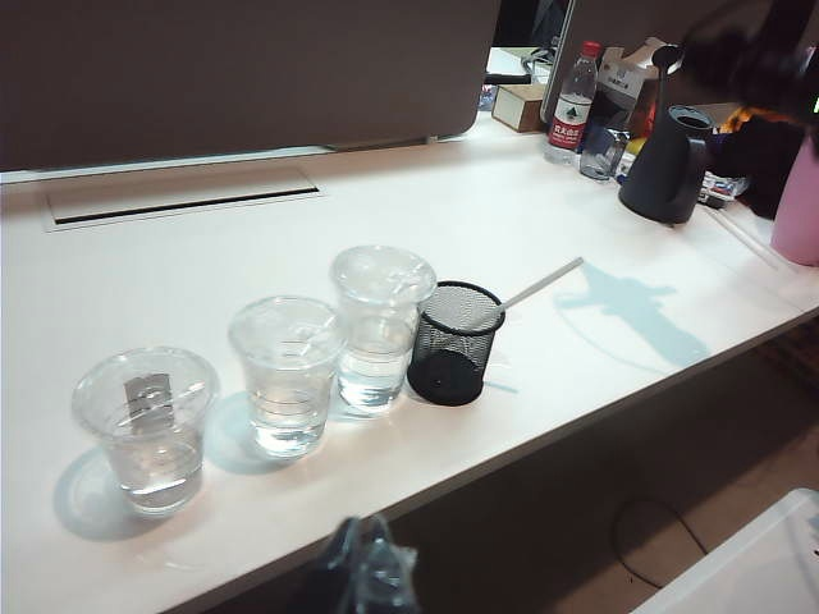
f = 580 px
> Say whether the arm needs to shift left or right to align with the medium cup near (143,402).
My answer: left.
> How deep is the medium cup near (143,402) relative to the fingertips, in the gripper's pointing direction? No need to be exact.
Roughly 271 mm ahead of the tips.
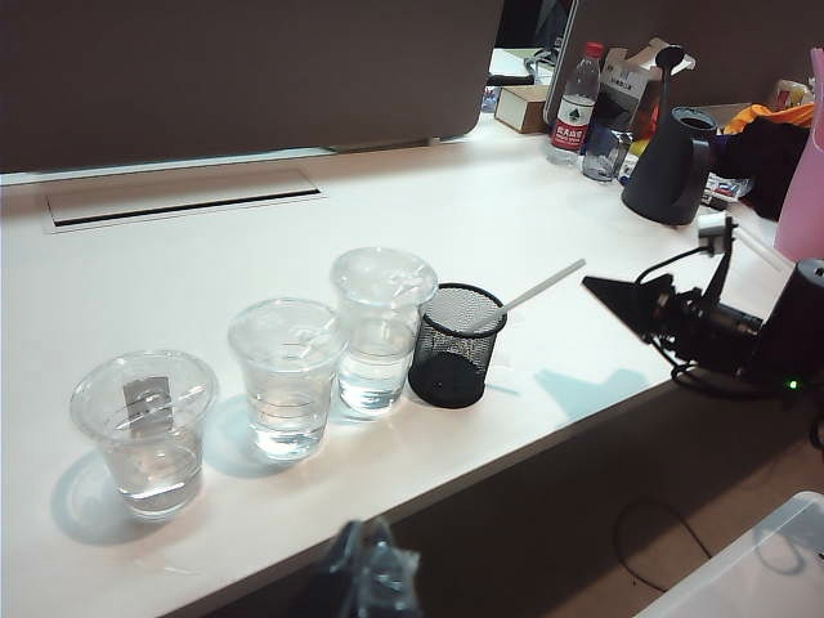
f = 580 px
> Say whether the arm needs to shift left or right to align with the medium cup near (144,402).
My answer: left.
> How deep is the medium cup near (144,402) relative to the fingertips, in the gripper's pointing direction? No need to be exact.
Roughly 274 mm ahead of the tips.
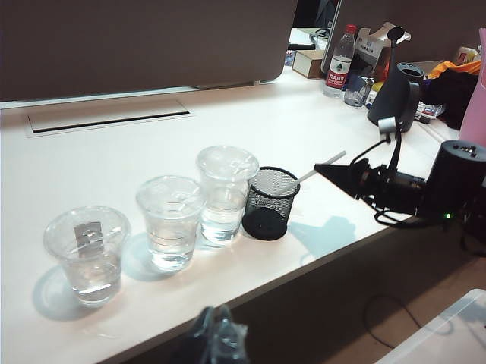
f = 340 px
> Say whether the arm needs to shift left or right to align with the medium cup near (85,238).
My answer: left.
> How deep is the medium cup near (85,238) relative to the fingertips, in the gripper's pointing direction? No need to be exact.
Roughly 271 mm ahead of the tips.
